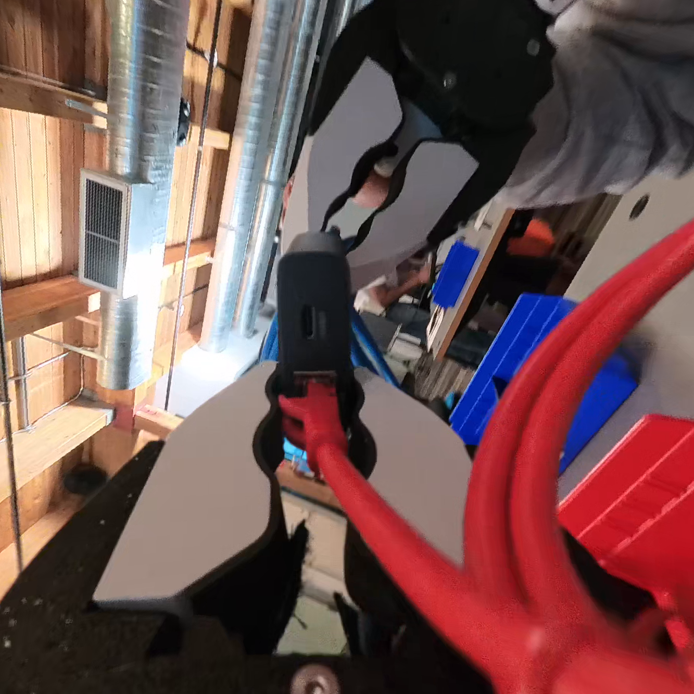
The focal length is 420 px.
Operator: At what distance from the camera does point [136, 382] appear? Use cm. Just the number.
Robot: 320.1
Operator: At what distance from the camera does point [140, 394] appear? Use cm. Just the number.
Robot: 390.7
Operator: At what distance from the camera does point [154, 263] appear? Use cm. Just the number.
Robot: 296.9
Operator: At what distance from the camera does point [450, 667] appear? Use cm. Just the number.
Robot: 5.0
